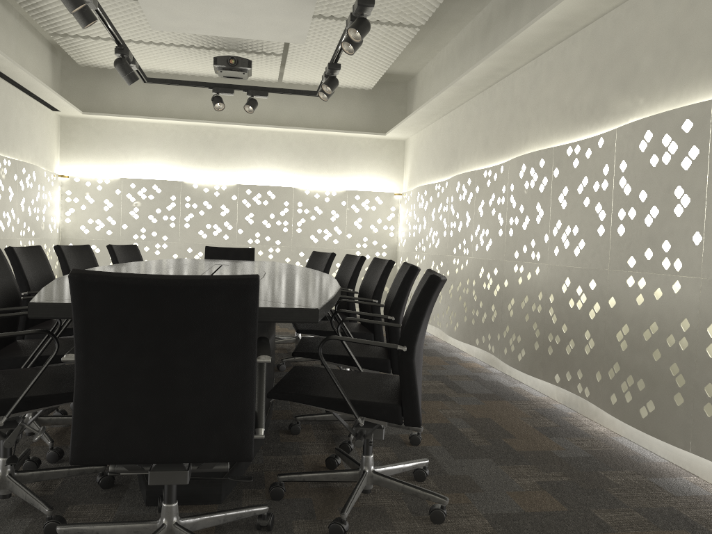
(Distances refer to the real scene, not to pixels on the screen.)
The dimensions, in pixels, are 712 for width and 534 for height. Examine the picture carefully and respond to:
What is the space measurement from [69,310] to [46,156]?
204 inches

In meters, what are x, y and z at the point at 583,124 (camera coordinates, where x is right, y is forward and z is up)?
(1.20, 3.25, 0.75)

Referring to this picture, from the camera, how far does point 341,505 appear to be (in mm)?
1960

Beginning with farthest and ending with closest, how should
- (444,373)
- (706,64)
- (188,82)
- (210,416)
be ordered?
(188,82) → (444,373) → (706,64) → (210,416)

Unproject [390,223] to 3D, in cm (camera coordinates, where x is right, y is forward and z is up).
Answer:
(39, 693, 49)

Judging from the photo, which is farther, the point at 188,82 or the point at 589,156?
the point at 188,82

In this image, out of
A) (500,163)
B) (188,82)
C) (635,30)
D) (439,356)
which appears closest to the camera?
(635,30)

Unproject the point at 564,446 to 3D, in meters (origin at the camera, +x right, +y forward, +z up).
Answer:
(0.90, 2.65, -0.77)

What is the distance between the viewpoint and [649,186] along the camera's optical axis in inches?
101

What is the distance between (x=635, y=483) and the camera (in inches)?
88.5

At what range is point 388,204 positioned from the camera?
6.91 meters

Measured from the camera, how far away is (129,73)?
4.19 meters

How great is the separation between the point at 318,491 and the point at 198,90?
5525 mm

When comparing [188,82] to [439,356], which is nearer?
[439,356]

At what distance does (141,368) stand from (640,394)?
2064 mm

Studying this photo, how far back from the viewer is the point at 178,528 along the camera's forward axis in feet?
5.14

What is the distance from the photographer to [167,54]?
18.6ft

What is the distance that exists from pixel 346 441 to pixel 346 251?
450cm

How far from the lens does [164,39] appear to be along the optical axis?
5.24m

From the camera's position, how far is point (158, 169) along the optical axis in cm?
662

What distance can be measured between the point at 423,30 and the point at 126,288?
459cm

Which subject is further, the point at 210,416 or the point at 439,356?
the point at 439,356

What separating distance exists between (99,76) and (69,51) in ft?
2.61
